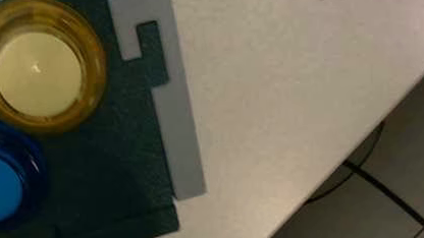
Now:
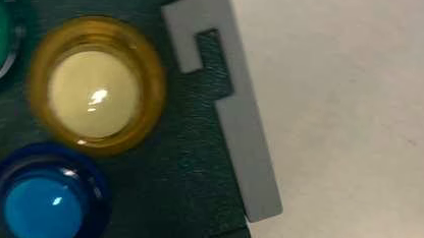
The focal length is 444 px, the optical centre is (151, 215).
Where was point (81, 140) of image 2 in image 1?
moved
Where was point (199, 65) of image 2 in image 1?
moved
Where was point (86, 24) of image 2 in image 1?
moved
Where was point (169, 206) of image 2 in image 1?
moved
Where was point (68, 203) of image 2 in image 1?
moved
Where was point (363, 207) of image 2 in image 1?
hidden
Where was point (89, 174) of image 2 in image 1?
moved
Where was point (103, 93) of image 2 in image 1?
moved
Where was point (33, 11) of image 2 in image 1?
moved
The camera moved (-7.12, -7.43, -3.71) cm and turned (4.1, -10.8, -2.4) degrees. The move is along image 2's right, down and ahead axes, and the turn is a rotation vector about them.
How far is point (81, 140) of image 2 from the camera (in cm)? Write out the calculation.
In image 1: it moved, so can't triangulate
Estimated depth: about 9.6 cm
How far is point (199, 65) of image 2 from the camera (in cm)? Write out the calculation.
In image 1: it moved, so can't triangulate
Estimated depth: about 9.8 cm
